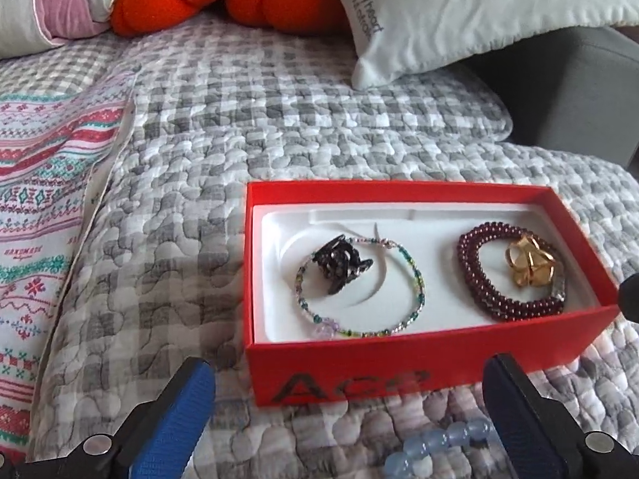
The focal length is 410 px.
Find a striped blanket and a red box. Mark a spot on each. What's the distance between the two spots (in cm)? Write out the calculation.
Striped blanket: pixel (14, 253), depth ≈ 25.4 cm
Red box: pixel (290, 373), depth ≈ 15.2 cm
Difference in the image plane ≈ 26.2 cm
Depth difference = 25.4 - 15.2 = 10.2 cm
Distance = sqrt(difference in the image plane^2 + depth difference^2) = sqrt(26.2^2 + 10.2^2) = 28.1 cm
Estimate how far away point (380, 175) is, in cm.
31.0
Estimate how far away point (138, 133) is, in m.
0.344
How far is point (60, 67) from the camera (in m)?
0.502
